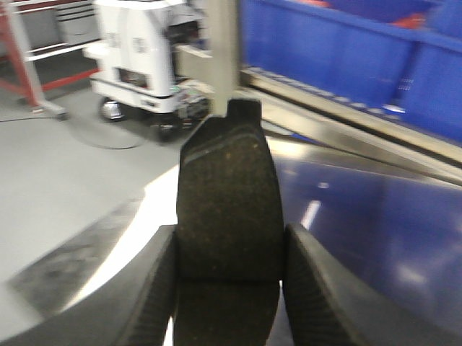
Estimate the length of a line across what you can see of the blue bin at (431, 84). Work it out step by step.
Actual span ≈ 18.1 cm
Endpoints: (431, 32), (431, 131)
Span in the image = 131 - 32 = 99 px
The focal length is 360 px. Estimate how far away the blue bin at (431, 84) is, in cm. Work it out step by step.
Depth = focal length * actual span / span in the image = 360 * 18.1 / 99 = 65.8 cm
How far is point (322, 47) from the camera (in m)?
0.748
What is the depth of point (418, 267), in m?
0.436
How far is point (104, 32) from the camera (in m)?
2.168
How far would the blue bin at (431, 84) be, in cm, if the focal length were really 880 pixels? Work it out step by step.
Depth = focal length * actual span / span in the image = 880 * 18.1 / 99 = 160.9 cm
